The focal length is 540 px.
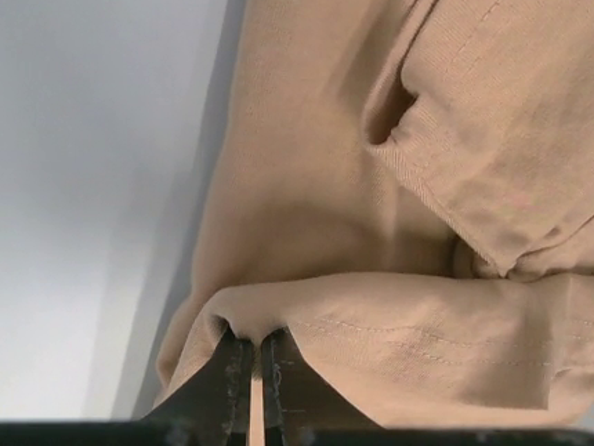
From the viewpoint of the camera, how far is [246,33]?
0.433 feet

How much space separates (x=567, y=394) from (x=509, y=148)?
0.480 feet

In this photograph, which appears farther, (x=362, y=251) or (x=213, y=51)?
(x=362, y=251)

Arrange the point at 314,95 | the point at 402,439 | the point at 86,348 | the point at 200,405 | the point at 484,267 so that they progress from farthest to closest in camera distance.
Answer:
the point at 484,267, the point at 86,348, the point at 314,95, the point at 200,405, the point at 402,439

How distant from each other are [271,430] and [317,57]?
0.096 metres

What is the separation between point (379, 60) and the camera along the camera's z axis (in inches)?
5.50

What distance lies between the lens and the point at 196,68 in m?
0.134

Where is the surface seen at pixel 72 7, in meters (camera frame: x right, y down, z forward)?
(-0.049, -0.047, 0.117)

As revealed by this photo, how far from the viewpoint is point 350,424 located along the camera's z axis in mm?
76

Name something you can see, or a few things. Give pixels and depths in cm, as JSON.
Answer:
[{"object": "tan hem", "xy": [467, 344], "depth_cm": 20.0}]

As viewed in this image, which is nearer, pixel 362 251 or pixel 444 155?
pixel 444 155

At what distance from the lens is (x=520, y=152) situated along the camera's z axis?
166 millimetres

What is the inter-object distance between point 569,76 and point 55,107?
5.26 inches

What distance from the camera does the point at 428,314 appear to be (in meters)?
0.186

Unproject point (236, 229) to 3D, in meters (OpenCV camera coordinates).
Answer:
(-0.018, 0.002, 0.157)

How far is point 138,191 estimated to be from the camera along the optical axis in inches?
5.69

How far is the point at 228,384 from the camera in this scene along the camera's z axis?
93 millimetres
